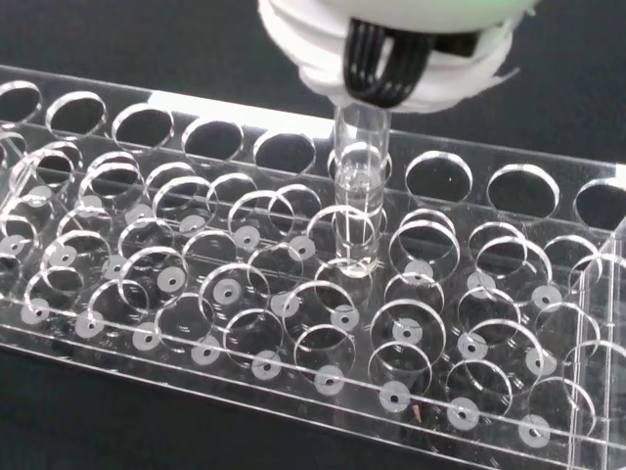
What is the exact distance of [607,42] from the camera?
0.290 metres

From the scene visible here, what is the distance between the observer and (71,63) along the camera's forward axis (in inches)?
11.98

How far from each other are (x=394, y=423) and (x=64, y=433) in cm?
11.8

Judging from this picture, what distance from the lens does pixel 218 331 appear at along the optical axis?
224 mm

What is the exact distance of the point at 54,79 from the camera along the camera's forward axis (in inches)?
8.01

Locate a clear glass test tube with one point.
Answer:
(356, 187)

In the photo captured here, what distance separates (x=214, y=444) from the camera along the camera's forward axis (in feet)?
0.692

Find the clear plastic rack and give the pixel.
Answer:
[148,338]

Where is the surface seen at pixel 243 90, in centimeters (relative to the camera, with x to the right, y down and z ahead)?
(-3.5, -7.0, 28.9)

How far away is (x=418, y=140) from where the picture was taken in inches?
7.13

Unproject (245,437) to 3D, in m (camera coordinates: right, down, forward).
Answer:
(-0.025, 0.071, 0.211)

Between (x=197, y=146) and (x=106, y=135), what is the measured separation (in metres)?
0.068

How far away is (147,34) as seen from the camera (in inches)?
12.24

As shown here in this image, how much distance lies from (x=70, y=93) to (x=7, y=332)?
9.9cm

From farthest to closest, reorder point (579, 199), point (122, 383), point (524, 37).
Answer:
point (524, 37) → point (579, 199) → point (122, 383)

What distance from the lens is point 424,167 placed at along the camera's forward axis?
0.855 feet

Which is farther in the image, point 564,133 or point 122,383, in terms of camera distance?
point 564,133

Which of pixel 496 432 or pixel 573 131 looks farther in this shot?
pixel 573 131

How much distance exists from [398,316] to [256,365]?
0.056 metres
